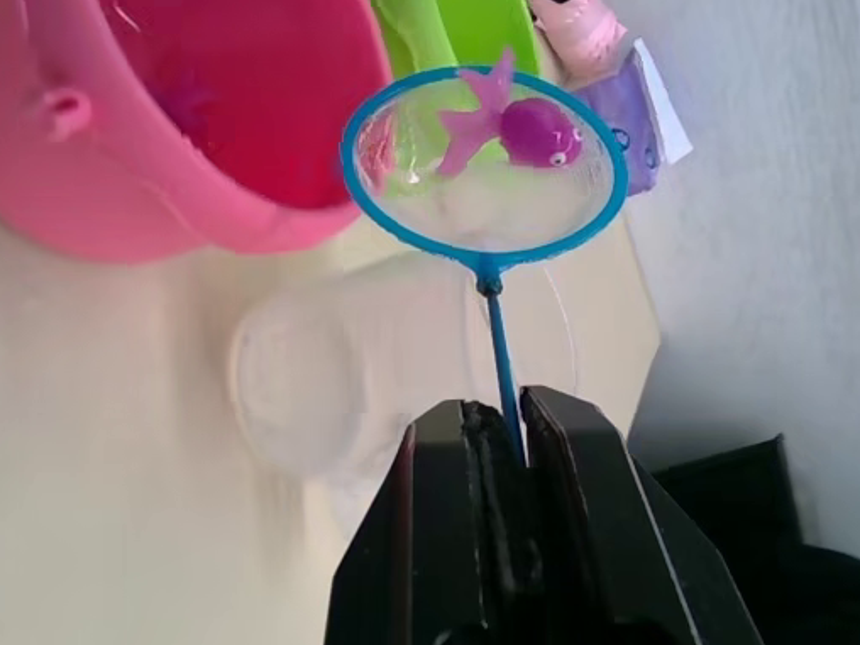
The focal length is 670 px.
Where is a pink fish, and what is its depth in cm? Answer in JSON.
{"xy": [510, 134], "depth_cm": 18.0}
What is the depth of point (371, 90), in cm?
20.4
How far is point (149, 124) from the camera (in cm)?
14.1
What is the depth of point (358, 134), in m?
0.177
